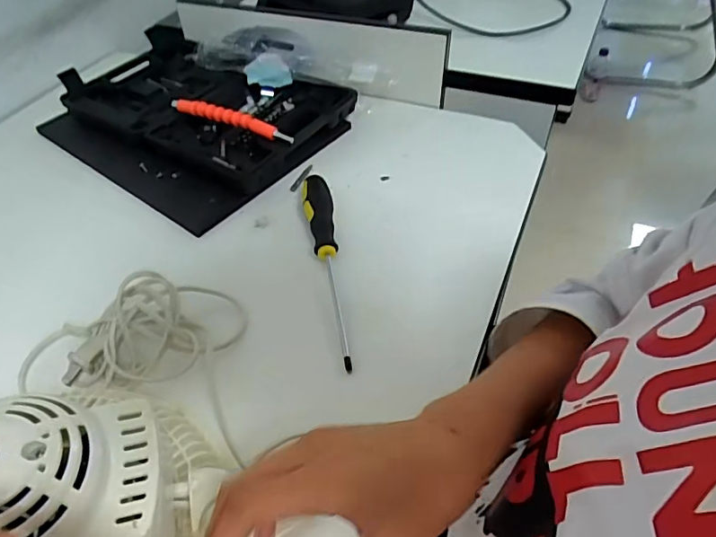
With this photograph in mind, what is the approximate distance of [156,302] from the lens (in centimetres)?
40.7

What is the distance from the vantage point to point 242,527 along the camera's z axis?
0.216 meters

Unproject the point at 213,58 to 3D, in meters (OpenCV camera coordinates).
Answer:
(-0.191, -0.275, 0.659)

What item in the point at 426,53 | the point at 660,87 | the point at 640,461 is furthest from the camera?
the point at 660,87

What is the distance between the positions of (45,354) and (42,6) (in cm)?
50.9

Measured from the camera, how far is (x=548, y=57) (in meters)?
0.872

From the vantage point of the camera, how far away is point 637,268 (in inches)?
12.73

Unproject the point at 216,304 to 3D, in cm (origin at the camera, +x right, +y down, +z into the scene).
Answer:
(-12.6, 3.2, 44.4)

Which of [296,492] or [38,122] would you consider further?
[38,122]

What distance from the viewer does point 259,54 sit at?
663mm

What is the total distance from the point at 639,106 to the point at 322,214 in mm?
2217

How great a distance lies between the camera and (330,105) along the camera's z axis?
2.058 feet

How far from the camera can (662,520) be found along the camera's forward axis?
0.189 meters

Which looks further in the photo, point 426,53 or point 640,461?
point 426,53

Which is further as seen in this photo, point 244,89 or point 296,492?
point 244,89

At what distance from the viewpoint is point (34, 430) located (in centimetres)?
21.9

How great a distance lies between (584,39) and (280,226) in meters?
0.684

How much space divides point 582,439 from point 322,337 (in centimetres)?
23.9

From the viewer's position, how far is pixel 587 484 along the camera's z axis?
8.53 inches

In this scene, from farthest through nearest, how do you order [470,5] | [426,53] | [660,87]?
[660,87]
[470,5]
[426,53]

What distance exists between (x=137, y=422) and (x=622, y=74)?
2.342 m

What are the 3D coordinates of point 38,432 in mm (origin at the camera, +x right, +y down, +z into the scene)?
(-143, 73, 219)

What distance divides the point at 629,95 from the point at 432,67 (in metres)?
1.916
